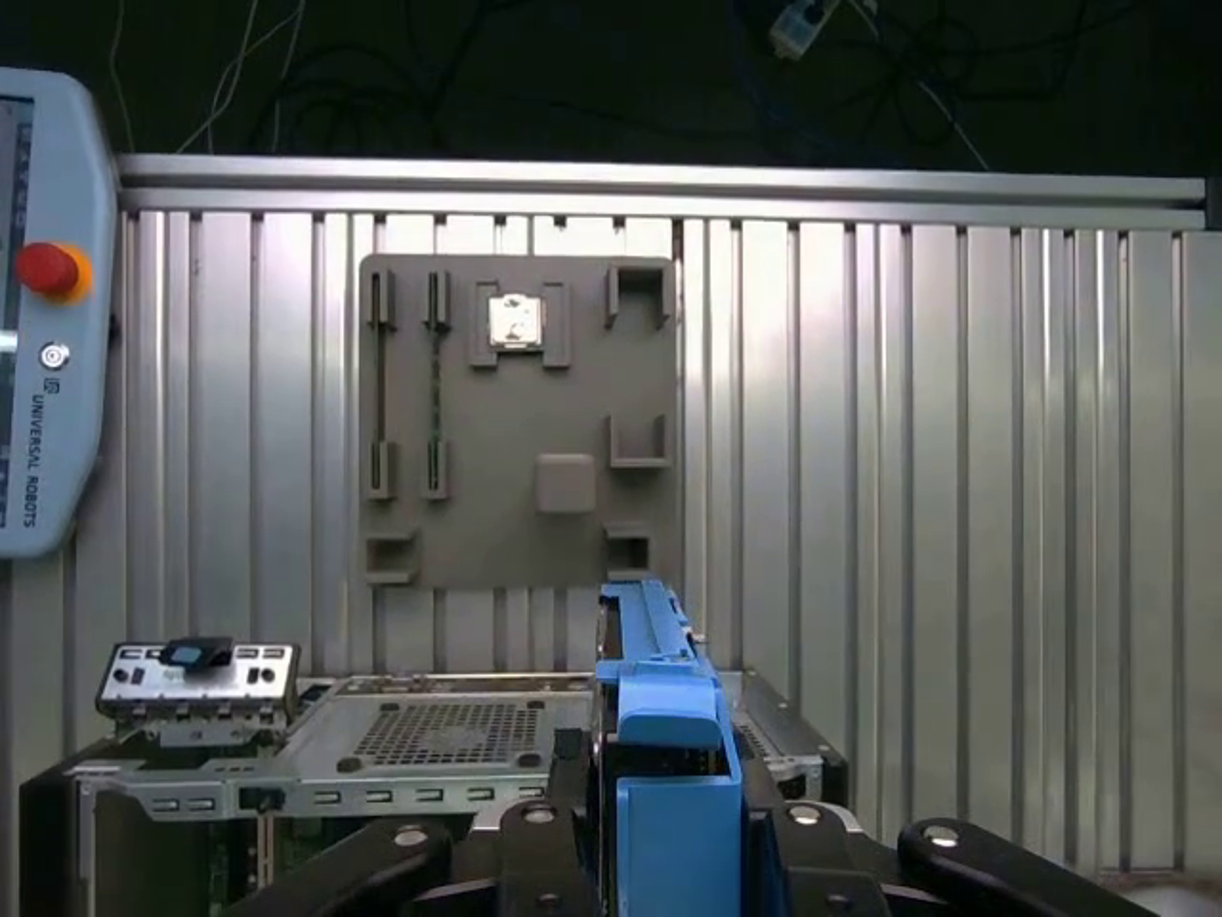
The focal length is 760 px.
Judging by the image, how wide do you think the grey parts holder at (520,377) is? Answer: 20.3 centimetres
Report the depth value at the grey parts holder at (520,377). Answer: 49.4 centimetres
